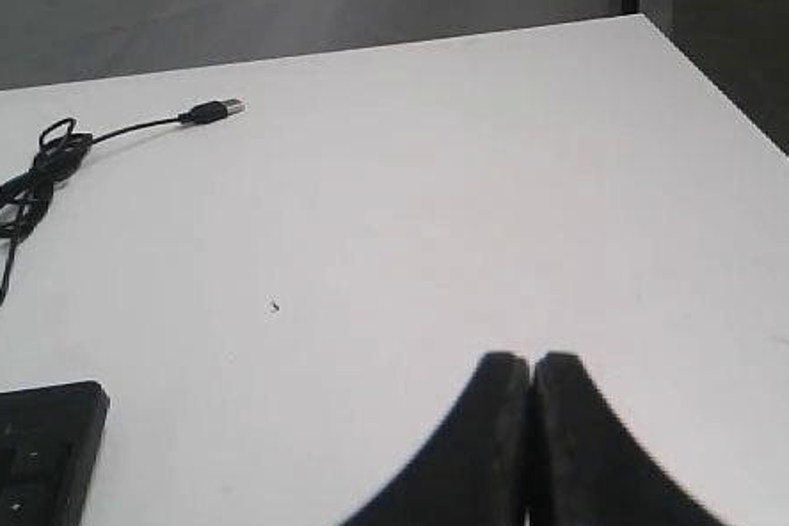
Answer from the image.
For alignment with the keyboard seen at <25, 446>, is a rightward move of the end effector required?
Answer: No
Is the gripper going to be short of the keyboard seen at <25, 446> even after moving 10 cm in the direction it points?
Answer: Yes
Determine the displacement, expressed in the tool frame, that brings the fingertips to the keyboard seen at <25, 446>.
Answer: Left 17.6 cm; down 11.3 cm; forward 16.8 cm
